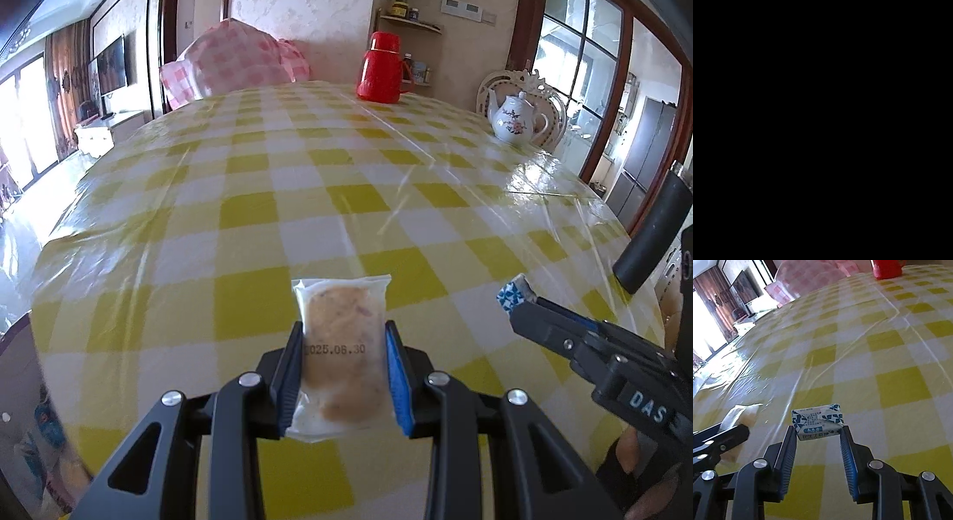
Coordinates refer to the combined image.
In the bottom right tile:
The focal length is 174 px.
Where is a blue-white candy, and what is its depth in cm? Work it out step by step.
Location: (817, 421)
Opposite edges: (793, 426), (842, 418)
Size in the image = √((842 - 793)² + (426 - 418)²) = 50 px
Real size ≈ 3.6 cm
Depth = focal length × real size / size in the image = 174 × 3.6 / 50 = 12.5 cm
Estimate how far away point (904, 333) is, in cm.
25.3
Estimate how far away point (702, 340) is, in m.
3.947
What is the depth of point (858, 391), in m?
0.202
